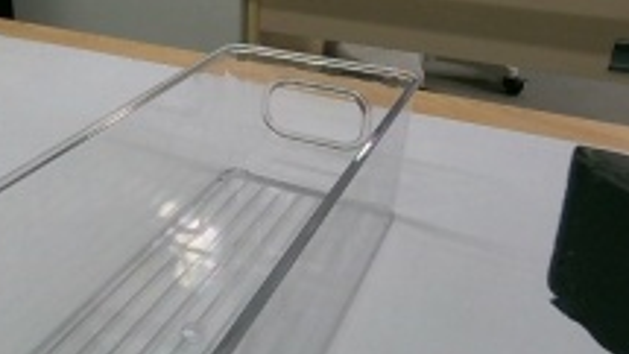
Question: Estimate the distance between the camera and the spot at pixel (428, 294). Tell me briefly.
Answer: 27.5 cm, roughly.

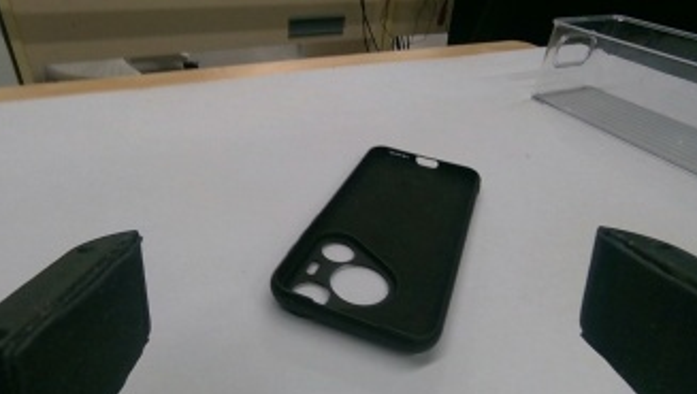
Question: Estimate the distance between the camera and the spot at pixel (26, 184). Tell me briefly.
Answer: 26.8 cm, roughly.

